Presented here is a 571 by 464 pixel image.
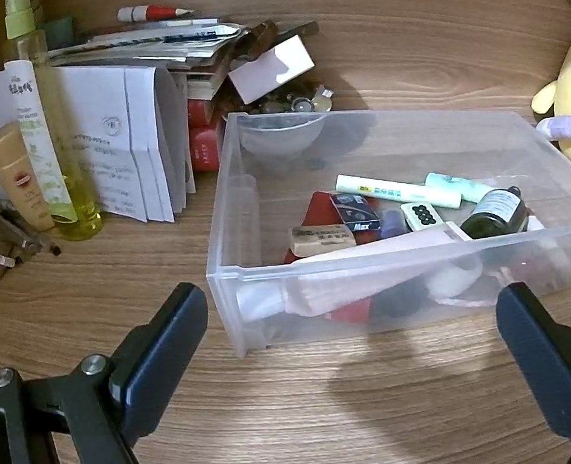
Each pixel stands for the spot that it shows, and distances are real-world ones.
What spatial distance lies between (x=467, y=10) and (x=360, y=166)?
0.748ft

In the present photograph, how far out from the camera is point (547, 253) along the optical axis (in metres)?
0.18

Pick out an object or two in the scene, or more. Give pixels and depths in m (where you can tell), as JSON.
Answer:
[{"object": "eraser", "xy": [323, 237], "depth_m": 0.229}, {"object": "spray bottle", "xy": [31, 83]}, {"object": "small dotted tile", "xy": [423, 214], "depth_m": 0.268}, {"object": "worktop", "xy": [352, 427], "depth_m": 0.177}]

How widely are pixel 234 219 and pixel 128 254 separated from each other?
0.394 feet

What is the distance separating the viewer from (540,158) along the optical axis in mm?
251

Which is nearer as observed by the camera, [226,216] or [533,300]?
[533,300]

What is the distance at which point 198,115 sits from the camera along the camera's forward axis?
0.30m

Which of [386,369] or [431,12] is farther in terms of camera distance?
[431,12]

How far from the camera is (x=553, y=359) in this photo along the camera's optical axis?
6.7 centimetres

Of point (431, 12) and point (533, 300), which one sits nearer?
point (533, 300)

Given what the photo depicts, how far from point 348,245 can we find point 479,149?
181mm

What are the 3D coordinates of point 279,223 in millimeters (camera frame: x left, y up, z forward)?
(5, 7, 298)

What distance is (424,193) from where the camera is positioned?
0.29 meters

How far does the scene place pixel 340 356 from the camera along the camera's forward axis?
211 mm

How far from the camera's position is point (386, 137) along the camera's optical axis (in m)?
0.29

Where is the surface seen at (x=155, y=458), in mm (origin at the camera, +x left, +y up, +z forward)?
(75, -123, 166)

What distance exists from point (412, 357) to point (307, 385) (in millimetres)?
64

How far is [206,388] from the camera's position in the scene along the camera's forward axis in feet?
0.65
